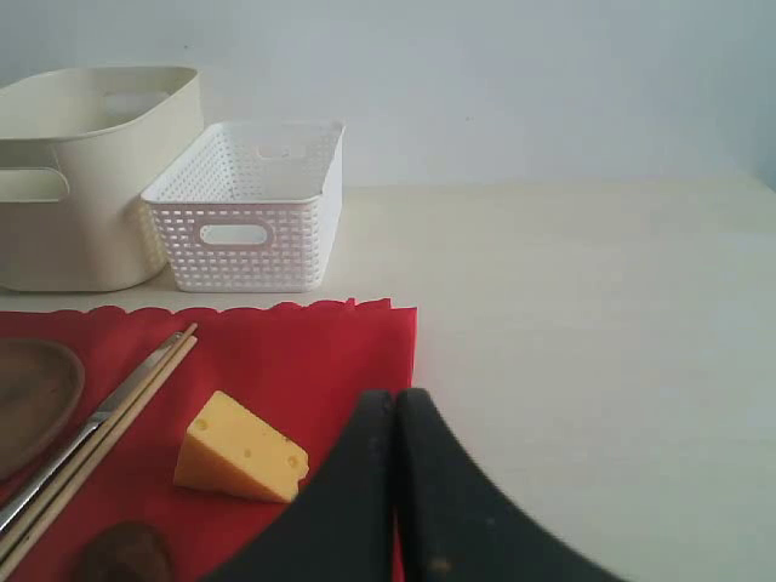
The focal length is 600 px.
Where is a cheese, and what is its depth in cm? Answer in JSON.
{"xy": [240, 448], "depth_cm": 32.7}
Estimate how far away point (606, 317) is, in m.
0.47
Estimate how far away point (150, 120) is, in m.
0.49
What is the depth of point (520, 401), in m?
0.40
